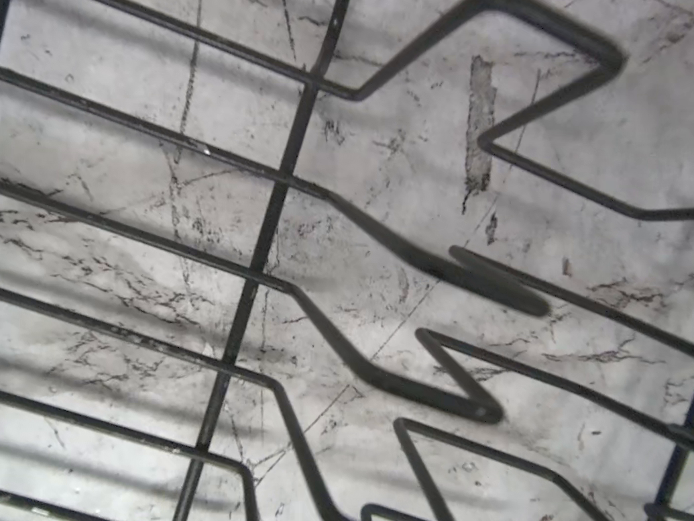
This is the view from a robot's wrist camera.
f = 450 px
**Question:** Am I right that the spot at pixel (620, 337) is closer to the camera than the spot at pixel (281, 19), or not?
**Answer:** no

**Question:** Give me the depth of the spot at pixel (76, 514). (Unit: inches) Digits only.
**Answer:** 5.5

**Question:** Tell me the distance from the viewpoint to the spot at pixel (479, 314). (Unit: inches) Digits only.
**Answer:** 6.3

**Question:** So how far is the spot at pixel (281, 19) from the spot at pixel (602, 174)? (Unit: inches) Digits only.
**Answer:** 4.6

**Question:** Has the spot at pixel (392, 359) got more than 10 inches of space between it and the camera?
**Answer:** no

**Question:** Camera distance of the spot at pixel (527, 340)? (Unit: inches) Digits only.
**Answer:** 6.4

